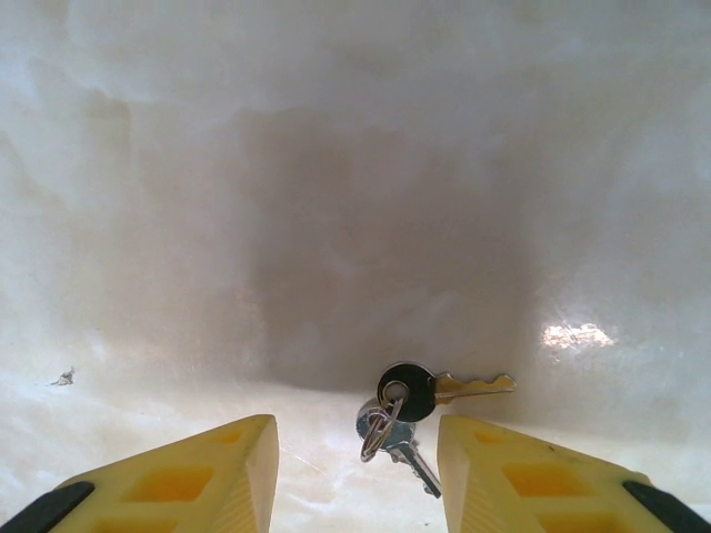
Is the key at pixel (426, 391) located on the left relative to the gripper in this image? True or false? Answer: false
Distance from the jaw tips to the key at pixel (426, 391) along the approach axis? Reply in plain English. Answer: 0.9 cm in the pointing direction.
